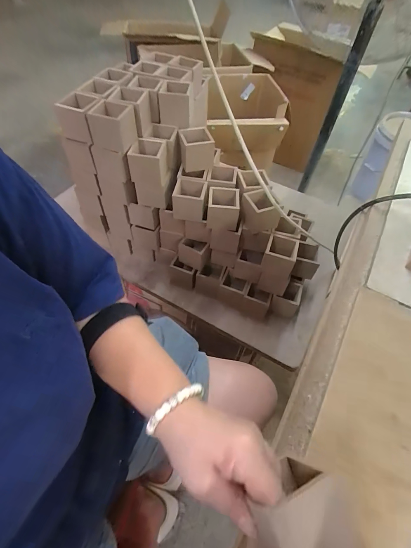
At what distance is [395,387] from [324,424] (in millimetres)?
106

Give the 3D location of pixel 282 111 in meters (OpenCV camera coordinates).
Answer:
(0.284, -0.601, 1.070)

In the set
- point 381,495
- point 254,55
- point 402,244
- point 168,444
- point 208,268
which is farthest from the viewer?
point 254,55

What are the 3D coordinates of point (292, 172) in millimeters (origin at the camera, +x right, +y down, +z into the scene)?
(539, -628, 1790)

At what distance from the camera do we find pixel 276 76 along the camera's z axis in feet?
4.737

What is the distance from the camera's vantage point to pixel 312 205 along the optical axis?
984mm

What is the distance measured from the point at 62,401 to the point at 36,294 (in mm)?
76

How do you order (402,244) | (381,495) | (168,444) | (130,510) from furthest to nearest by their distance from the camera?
1. (130,510)
2. (402,244)
3. (381,495)
4. (168,444)

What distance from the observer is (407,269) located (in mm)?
449

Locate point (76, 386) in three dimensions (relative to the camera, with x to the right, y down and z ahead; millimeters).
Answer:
(-98, 85, 219)

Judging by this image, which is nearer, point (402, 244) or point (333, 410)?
point (333, 410)

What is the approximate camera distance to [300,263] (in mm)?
661

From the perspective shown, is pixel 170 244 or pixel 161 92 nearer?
pixel 161 92

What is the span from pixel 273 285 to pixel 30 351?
0.525 meters

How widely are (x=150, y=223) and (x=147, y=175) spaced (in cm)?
11.9

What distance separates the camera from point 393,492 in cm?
28.8

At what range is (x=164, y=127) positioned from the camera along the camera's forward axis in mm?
610

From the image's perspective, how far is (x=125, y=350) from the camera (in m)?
0.268

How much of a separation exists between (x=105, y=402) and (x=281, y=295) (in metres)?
0.448

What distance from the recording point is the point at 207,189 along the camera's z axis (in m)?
0.597

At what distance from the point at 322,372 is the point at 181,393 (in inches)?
8.15

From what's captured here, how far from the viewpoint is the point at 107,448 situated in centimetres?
30.9

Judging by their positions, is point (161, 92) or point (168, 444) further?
point (161, 92)
